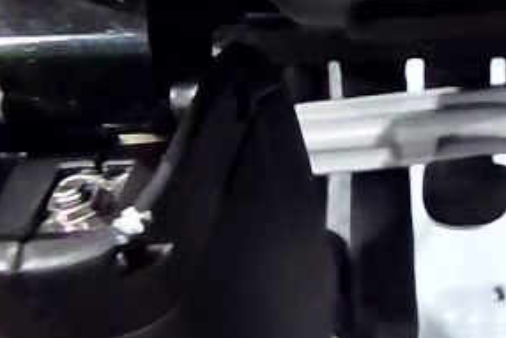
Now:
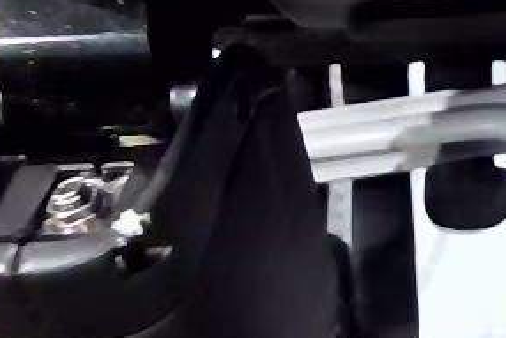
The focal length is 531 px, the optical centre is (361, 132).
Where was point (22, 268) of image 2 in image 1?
on the gripper
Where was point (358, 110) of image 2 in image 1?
moved
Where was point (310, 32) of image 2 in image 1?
on the gripper
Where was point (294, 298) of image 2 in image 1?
on the gripper
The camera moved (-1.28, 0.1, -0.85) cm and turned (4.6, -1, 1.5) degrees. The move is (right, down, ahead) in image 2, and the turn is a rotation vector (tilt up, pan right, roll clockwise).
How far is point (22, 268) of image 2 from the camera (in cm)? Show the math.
In image 1: it moves with the camera, so can't triangulate
Depth: about 4.6 cm
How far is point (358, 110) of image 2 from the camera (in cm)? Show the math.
In image 1: it moved, so can't triangulate
Depth: about 9.9 cm
